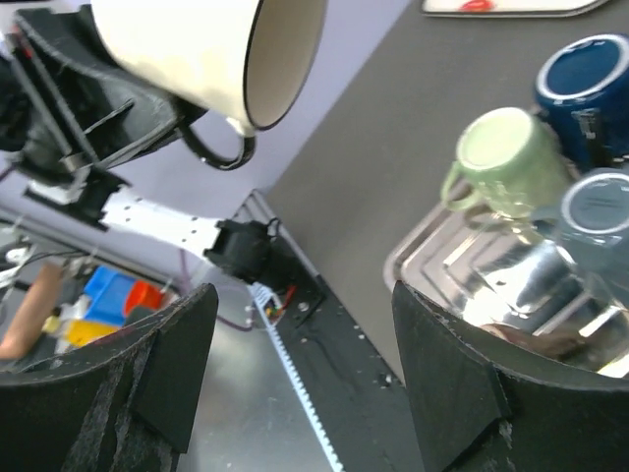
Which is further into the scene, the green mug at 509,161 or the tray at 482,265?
The tray.
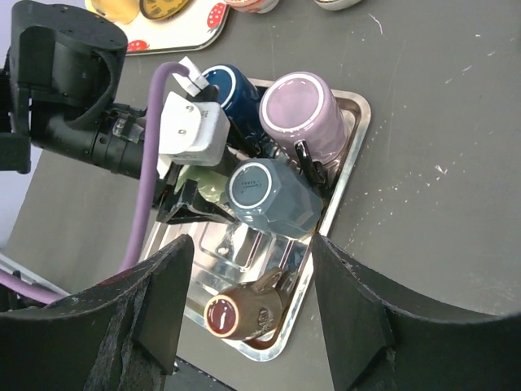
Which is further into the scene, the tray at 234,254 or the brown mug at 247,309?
The tray.
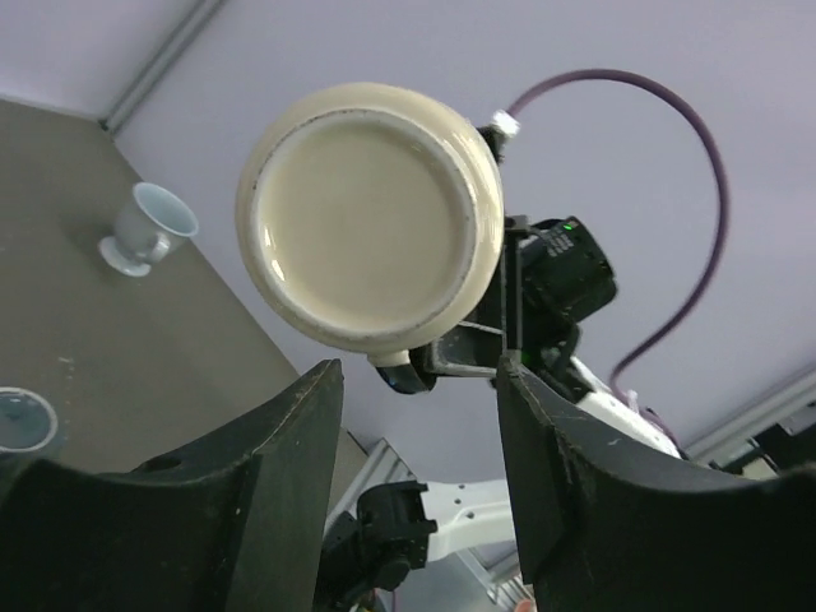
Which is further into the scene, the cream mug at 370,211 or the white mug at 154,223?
The white mug.
